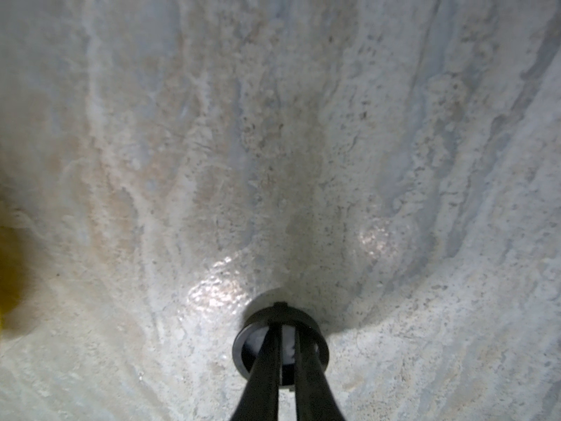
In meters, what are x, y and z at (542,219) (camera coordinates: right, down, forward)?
(0.088, 0.003, 0.079)

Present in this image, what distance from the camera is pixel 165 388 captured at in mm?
114

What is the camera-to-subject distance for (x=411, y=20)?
6.3 centimetres

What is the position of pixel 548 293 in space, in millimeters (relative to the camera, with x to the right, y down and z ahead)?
(101, 29, 89)

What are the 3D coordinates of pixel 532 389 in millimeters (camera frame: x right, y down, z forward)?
(113, 75, 107)

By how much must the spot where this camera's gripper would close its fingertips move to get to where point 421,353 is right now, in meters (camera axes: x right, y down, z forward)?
(0.059, 0.007, 0.005)

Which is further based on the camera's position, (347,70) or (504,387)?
(504,387)

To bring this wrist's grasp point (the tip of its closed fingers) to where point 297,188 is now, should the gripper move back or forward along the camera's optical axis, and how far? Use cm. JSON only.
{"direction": "back", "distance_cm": 1.7}

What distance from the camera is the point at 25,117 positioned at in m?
0.07

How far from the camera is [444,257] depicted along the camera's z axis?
8.5 cm

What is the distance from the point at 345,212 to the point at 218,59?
0.193 feet

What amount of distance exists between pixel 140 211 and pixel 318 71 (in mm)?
73

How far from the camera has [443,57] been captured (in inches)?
2.56

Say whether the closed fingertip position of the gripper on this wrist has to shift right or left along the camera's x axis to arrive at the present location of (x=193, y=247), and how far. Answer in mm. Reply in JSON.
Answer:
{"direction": "left", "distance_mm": 33}

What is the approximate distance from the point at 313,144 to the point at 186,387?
0.12 meters

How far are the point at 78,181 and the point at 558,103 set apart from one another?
151 millimetres

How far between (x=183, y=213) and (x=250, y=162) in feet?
0.10

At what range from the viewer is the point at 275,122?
72mm

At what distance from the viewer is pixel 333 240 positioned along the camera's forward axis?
0.275ft

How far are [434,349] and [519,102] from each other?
9.0cm

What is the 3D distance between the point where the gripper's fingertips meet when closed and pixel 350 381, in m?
0.04

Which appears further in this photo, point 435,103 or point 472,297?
point 472,297

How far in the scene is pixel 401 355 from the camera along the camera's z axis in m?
0.10

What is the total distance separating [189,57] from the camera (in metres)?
0.07
